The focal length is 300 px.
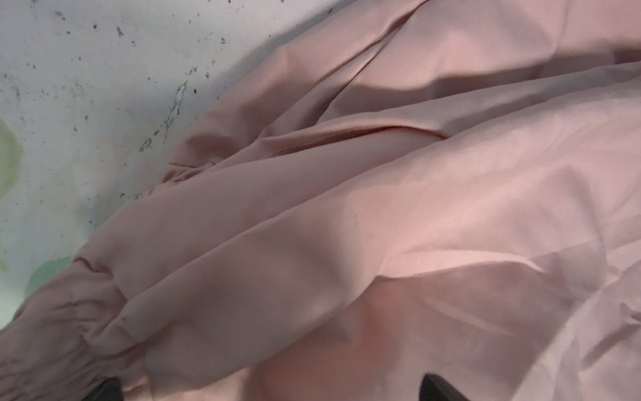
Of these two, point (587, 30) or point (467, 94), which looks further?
point (587, 30)

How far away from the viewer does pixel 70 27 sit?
0.369 feet

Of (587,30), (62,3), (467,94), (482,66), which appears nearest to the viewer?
(62,3)

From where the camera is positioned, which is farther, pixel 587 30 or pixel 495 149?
pixel 587 30

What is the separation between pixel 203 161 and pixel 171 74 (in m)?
0.04

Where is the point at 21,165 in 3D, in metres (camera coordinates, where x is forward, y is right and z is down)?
(0.109, -0.126, -0.014)

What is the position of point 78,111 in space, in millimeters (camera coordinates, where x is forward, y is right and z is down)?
(116, -104, -36)

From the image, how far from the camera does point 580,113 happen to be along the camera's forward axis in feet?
0.55

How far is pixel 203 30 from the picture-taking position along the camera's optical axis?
0.440 ft

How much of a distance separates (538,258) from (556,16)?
0.13 m

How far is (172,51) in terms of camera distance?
130 millimetres

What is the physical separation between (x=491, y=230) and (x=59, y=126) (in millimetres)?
216

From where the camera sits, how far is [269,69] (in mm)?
145

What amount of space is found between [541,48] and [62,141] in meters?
0.26

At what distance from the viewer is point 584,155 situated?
19.3cm

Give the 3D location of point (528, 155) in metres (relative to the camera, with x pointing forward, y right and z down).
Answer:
(0.163, 0.096, -0.019)

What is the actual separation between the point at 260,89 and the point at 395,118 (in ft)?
0.21

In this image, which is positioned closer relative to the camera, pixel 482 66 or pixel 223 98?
pixel 223 98

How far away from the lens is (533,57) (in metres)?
0.20

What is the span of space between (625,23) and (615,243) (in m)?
0.13

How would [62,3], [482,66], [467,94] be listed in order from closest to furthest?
[62,3] → [467,94] → [482,66]

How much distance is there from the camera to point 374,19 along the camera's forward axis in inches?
6.26

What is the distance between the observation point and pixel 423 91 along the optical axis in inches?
6.65
